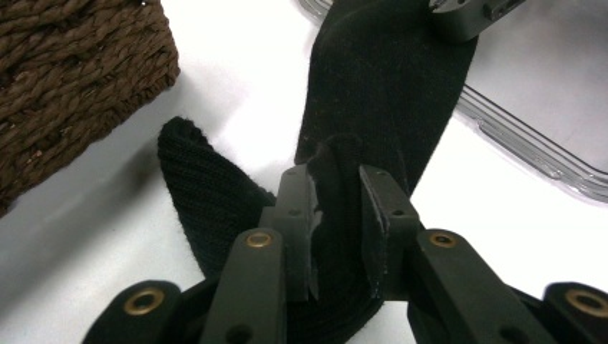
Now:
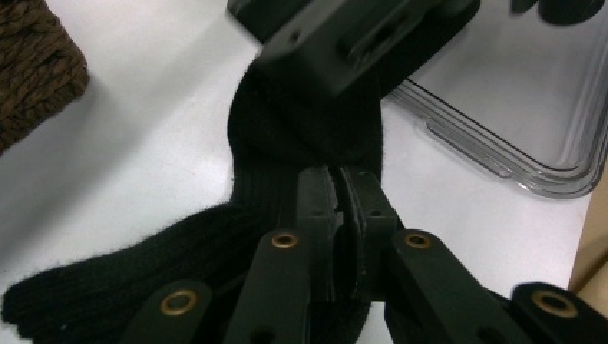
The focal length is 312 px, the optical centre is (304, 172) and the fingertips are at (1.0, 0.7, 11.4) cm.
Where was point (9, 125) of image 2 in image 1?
[121, 108]
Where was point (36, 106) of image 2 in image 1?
[140, 93]
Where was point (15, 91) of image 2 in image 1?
[130, 79]
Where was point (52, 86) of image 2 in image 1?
[154, 76]
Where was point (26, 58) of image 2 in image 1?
[141, 51]
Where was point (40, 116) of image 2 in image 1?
[141, 102]
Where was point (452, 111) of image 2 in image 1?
[504, 114]
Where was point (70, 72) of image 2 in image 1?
[169, 65]
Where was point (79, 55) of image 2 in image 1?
[175, 51]
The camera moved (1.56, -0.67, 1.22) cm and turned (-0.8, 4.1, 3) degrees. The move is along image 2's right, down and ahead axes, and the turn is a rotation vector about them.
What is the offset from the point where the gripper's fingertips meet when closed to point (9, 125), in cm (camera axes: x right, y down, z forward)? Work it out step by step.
Same point in image 1: (121, 108)
Lens distortion: small
Corrected for the turn = (121, 108) rotated by (0.8, -4.1, -3) degrees = (86, 111)
Shift in x = 86 - 9 = 77 px
Pixels from centre = 86 - 304 = -218 px
Depth = (focal length * move right - pixels from centre * move ahead) / shift = (312 * 1.56 - (-218) * 1.22) / 77 = (486.72 - (-265.96)) / 77 = 752.68 / 77 = 9.8 cm
Right of the camera = (x - centre x) * depth / focal length = (9 - 304) * 9.8 / 312 = -9.3 cm
Down from the camera = (y - centre y) * depth / focal length = (125 - 172) * 9.8 / 312 = -1.5 cm
From the fingertips = (right, down, depth) - fingertips = (-9.3, -1.5, 9.8) - (1.0, 0.7, 11.4) = (-10.3, -2.2, -1.6) cm
Would closing now pinch that exact spot? no
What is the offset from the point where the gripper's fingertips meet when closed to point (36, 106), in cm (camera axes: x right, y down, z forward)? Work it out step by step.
Same point in image 1: (140, 93)
Lens distortion: small
Corrected for the turn = (140, 93) rotated by (0.8, -4.1, -3) degrees = (105, 95)
Shift in x = 105 - 36 = 69 px
Pixels from centre = 105 - 304 = -199 px
Depth = (focal length * move right - pixels from centre * move ahead) / shift = (312 * 1.56 - (-199) * 1.22) / 69 = (486.72 - (-242.78)) / 69 = 729.5 / 69 = 10.6 cm
Right of the camera = (x - centre x) * depth / focal length = (36 - 304) * 10.6 / 312 = -9.1 cm
Down from the camera = (y - centre y) * depth / focal length = (106 - 172) * 10.6 / 312 = -2.2 cm
From the fingertips = (right, down, depth) - fingertips = (-9.1, -2.2, 10.6) - (1.0, 0.7, 11.4) = (-10.1, -2.9, -0.8) cm
Would closing now pinch that exact spot? no
